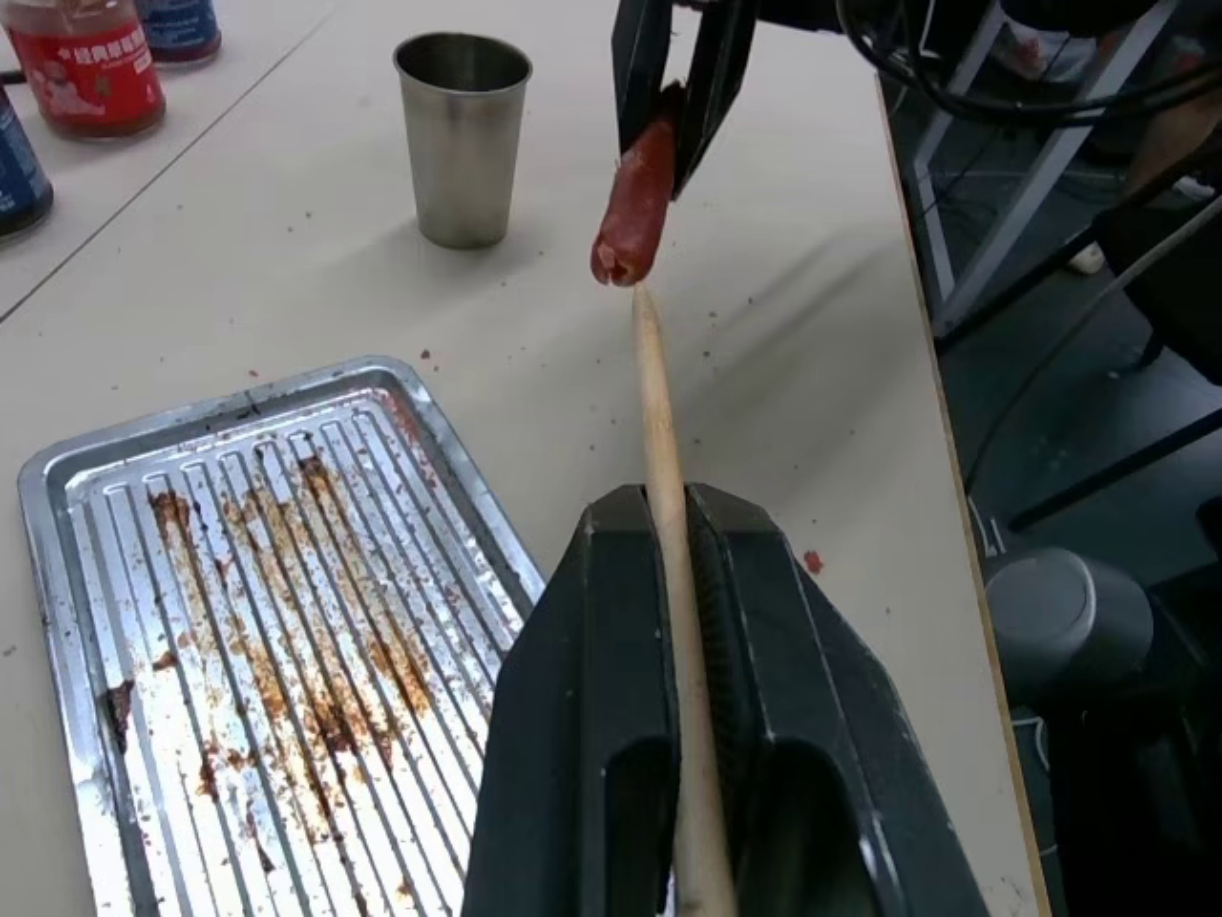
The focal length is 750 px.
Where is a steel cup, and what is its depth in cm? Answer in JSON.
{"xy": [464, 136], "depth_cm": 33.4}
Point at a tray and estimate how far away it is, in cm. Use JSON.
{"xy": [115, 553], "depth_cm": 23.9}
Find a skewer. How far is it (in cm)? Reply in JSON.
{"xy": [659, 404], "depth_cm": 11.1}
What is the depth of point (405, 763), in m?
0.213
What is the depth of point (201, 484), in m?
0.261
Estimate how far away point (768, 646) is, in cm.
6.5
